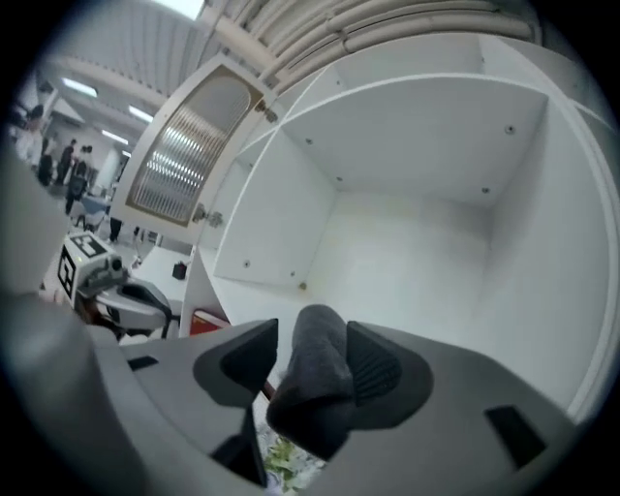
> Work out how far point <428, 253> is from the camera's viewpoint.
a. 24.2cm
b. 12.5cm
a
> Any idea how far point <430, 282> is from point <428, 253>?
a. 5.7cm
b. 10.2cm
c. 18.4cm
a
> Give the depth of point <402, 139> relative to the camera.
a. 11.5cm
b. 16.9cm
b
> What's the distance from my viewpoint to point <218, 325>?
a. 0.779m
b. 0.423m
b
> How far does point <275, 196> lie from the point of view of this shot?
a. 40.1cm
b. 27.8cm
b
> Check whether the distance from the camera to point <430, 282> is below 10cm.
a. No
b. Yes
a
